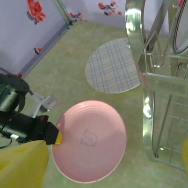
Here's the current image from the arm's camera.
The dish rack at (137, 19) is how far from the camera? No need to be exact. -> It's 19cm away.
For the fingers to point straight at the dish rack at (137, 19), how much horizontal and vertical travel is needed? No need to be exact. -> Needs 3cm right and 5cm up to point at the dish rack at (137, 19).
